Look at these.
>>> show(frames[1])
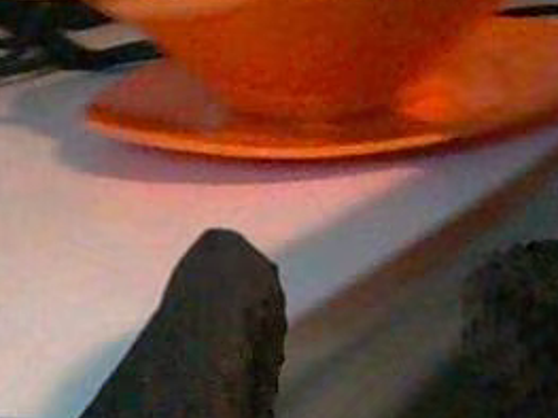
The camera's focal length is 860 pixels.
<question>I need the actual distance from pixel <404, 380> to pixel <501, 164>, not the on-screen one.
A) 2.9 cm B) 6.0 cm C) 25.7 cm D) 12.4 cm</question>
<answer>D</answer>
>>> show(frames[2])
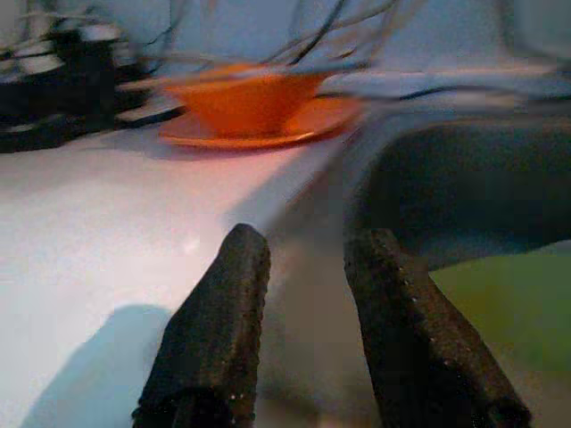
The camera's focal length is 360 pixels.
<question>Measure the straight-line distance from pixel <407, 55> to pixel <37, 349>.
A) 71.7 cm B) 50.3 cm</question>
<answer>B</answer>
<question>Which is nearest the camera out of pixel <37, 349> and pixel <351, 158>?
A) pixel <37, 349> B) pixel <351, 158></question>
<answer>A</answer>
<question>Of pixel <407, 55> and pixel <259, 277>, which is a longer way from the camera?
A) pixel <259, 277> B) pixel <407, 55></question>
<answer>B</answer>
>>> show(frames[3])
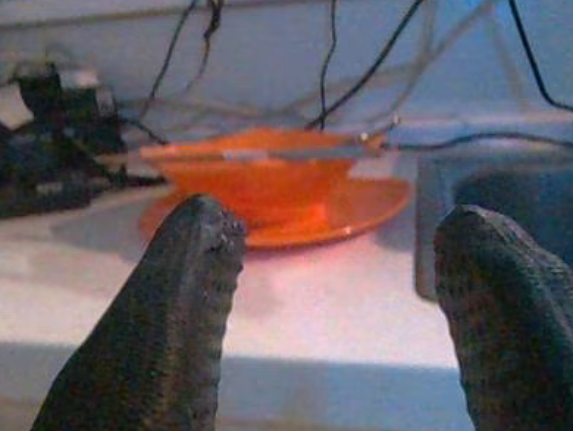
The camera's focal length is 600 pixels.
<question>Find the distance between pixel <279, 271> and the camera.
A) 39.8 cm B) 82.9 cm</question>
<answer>A</answer>
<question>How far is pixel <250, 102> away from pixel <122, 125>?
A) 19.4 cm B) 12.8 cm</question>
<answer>A</answer>
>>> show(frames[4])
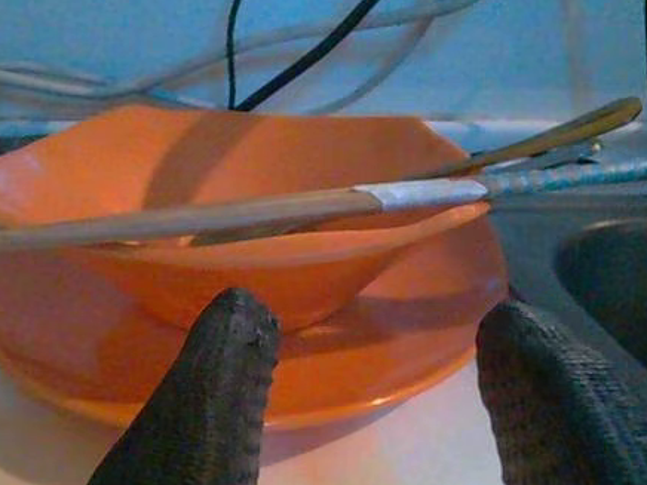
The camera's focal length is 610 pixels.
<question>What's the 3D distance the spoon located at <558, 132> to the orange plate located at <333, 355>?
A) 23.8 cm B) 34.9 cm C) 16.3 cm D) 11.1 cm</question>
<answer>D</answer>
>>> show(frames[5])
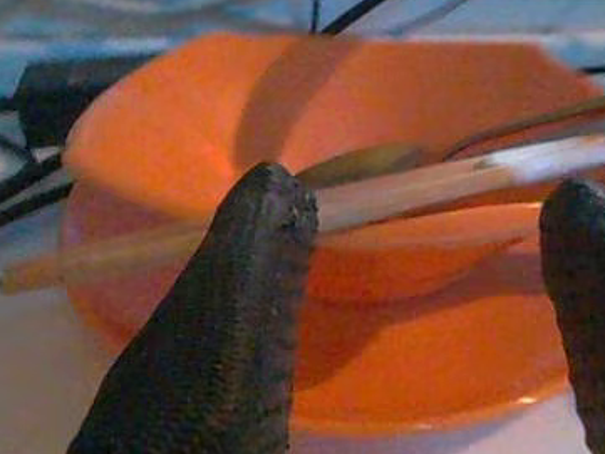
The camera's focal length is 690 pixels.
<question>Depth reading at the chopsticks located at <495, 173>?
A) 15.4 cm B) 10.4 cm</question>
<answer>A</answer>
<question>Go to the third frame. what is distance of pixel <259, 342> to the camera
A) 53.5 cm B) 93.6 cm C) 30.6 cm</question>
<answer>C</answer>
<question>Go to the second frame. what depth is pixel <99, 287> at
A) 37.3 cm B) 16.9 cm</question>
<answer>B</answer>
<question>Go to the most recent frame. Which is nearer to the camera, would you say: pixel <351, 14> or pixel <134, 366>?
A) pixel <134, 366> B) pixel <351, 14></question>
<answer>A</answer>
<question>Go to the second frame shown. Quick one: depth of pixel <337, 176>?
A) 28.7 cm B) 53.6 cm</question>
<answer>A</answer>
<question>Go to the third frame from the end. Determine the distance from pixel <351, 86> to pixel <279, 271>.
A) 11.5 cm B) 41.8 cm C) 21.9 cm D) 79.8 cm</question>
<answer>B</answer>
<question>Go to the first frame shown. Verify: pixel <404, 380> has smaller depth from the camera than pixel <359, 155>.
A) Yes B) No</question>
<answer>A</answer>
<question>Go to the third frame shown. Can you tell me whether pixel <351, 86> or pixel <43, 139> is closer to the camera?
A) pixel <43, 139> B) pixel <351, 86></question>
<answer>A</answer>
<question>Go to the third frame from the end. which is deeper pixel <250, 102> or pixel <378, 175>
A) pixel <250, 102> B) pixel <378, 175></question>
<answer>A</answer>
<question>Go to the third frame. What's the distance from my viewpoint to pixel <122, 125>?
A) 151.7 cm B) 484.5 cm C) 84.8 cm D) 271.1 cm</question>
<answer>C</answer>
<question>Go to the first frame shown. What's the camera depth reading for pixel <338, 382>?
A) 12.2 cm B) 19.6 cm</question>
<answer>B</answer>
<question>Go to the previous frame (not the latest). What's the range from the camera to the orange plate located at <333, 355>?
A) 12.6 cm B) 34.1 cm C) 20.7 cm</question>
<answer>C</answer>
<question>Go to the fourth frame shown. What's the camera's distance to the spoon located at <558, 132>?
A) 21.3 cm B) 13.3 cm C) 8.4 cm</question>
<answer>A</answer>
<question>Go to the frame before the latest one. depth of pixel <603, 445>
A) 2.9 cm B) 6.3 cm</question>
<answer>B</answer>
